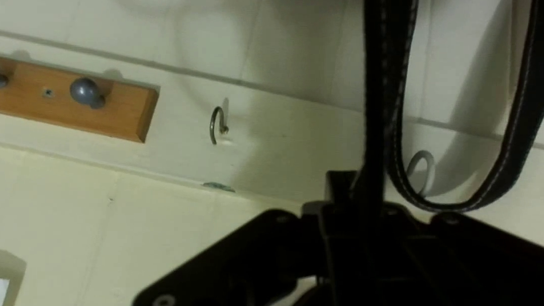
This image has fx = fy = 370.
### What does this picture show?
A dark gripper and a black stitched strap are in front of a pale paneled wall with curved metal hooks and a wooden strip with round knobs.

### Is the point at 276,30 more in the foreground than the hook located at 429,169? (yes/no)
no

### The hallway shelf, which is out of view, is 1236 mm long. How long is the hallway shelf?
1236 mm

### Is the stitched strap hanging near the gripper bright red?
No, the stitched strap is black.

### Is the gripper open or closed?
It looks closed.

